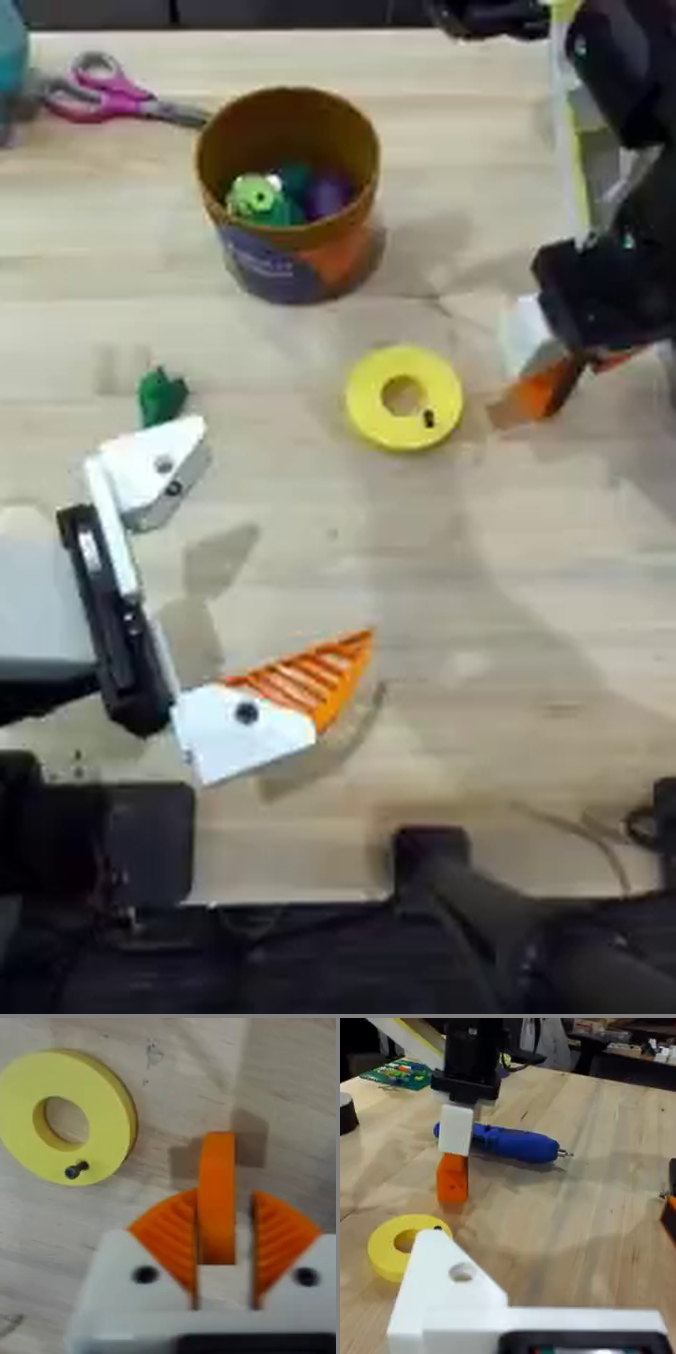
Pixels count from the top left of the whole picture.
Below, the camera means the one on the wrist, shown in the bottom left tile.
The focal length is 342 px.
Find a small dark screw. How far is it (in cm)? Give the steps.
Location: (77, 1168)
Edge pixels: (66, 1176), (86, 1161)
Apparent span = √((86 − 66)² + (1176 − 1161)²) = 25 px
Physical span ≈ 1.6 cm
Depth = focal length × physical span ÷ apparent span = 342 × 1.6 ÷ 25 = 21.9 cm
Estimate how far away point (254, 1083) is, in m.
0.218
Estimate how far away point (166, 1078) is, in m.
0.219
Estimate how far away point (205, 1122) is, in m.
0.231
